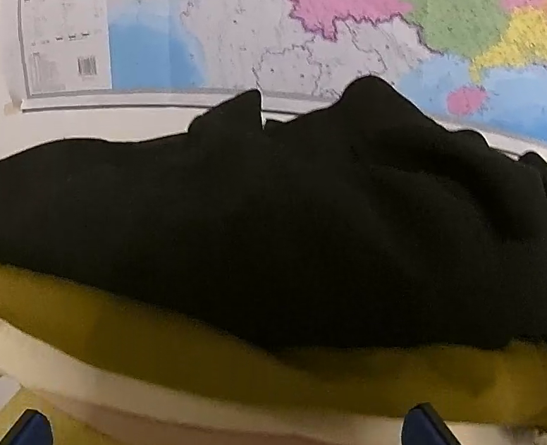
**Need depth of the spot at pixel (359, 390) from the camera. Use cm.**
Somewhere near 19.1cm.

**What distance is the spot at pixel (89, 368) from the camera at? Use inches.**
Estimated at 8.8in.

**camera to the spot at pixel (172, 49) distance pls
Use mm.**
It's 426mm away.

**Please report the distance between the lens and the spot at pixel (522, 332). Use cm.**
18.1cm.

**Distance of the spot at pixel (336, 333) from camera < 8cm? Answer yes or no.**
No.

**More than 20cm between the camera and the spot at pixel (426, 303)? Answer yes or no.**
No.

